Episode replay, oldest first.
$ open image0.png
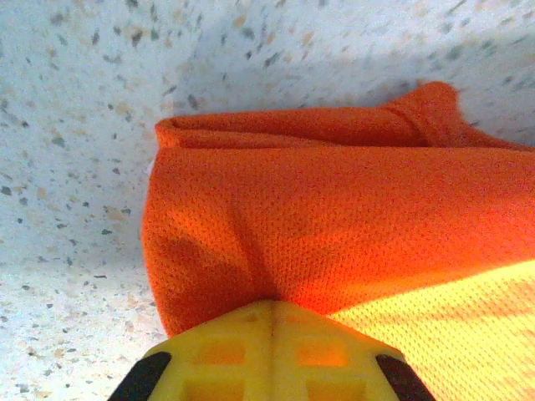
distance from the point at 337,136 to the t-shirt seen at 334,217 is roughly 0.021 meters
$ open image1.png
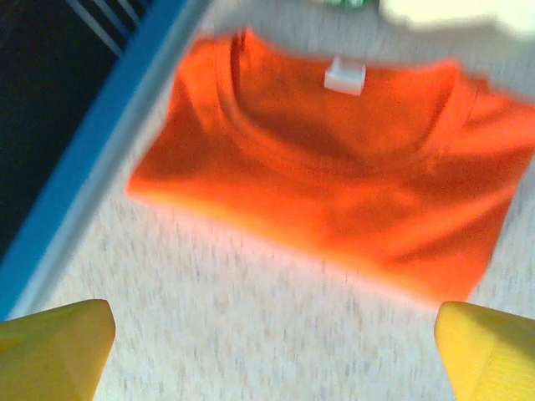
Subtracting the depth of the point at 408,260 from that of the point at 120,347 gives 0.040 meters.
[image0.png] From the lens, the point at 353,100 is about 0.085 meters away.
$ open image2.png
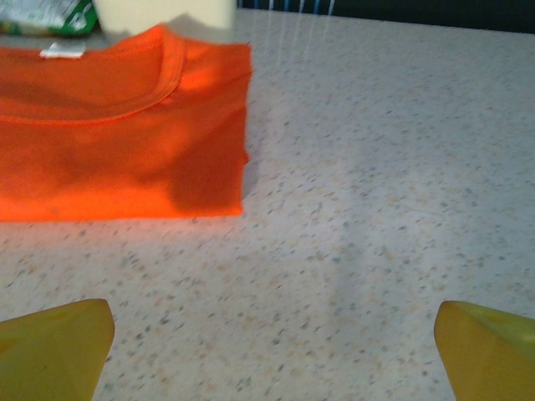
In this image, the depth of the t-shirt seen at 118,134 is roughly 0.197 meters.
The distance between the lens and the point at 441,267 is 0.185 meters.
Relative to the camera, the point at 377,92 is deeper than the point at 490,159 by 0.043 meters.
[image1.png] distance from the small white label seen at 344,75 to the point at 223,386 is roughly 0.232 meters
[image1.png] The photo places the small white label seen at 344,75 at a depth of 0.229 meters.
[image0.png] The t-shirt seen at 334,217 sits 0.074 meters from the camera.
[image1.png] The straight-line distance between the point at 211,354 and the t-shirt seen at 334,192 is 0.142 meters.
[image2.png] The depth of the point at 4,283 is 0.155 meters.
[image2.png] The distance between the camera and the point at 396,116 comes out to 0.270 meters.
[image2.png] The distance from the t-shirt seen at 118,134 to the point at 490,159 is 0.267 meters.
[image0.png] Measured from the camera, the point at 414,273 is 0.080 meters away.
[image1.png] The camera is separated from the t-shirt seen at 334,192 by 0.214 meters.
